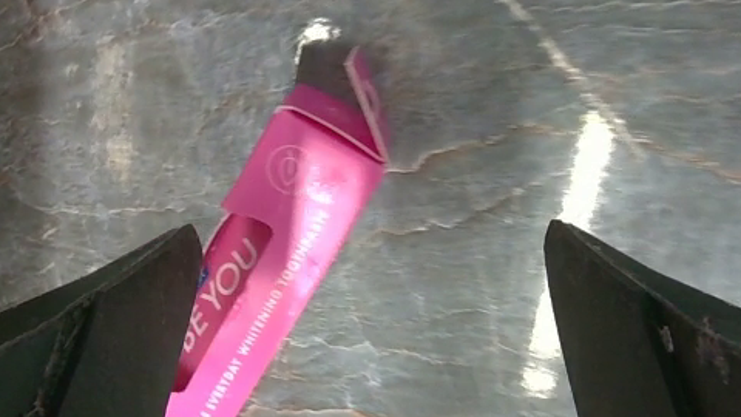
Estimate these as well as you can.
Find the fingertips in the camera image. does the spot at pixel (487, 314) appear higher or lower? lower
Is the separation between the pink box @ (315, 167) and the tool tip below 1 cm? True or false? false
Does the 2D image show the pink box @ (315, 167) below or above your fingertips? above
